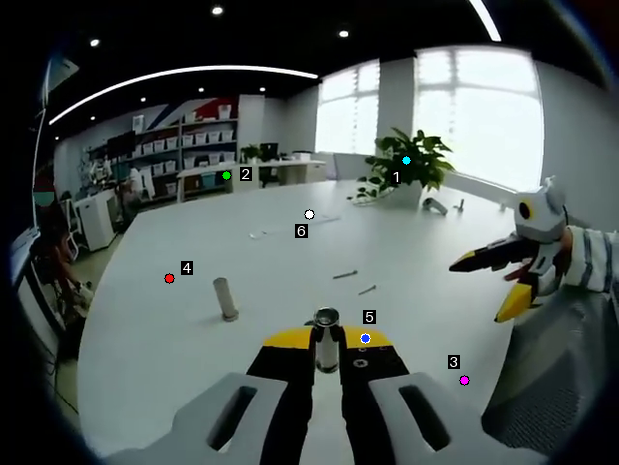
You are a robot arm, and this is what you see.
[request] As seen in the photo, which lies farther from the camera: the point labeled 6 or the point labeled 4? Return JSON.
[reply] {"value": "point labeled 6"}
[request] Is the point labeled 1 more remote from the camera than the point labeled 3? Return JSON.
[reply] {"value": true}
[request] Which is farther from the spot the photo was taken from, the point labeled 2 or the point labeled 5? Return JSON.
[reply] {"value": "point labeled 2"}
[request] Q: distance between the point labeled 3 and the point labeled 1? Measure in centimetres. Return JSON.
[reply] {"value_cm": 85.3}
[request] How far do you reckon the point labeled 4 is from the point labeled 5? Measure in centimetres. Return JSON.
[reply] {"value_cm": 40.7}
